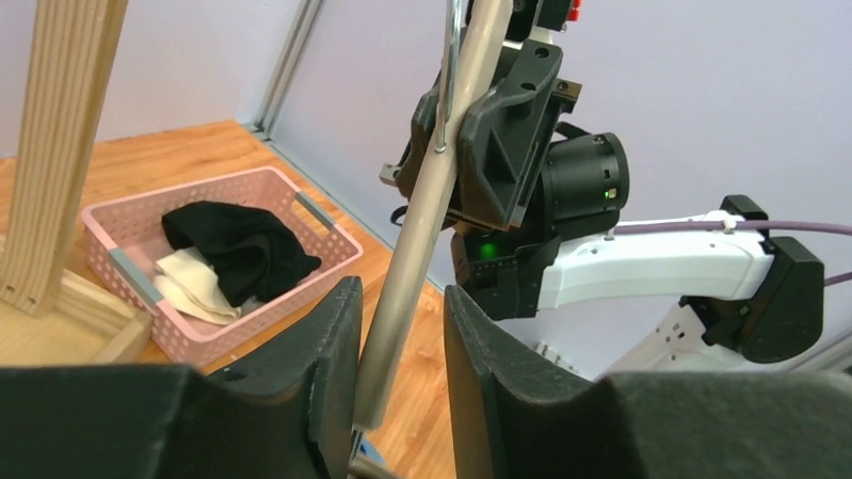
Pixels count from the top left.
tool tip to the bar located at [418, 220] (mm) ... 24
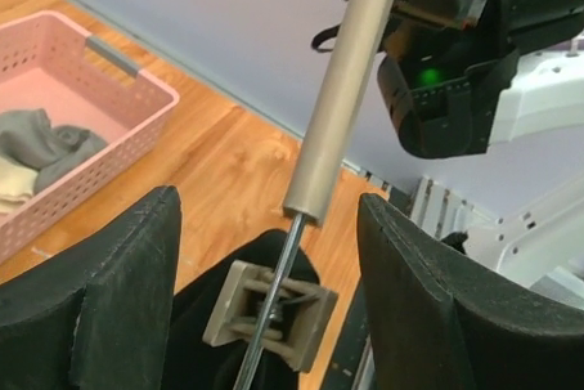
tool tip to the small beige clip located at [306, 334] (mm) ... 36
